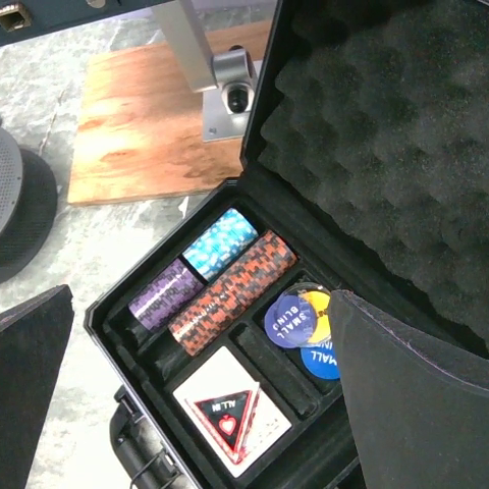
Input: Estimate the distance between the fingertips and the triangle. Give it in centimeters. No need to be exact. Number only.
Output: 27
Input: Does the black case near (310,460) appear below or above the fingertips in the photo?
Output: Below
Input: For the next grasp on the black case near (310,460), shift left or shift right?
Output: right
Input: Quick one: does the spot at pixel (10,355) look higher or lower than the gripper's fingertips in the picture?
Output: Lower
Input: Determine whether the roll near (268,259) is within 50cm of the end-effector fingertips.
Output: Yes
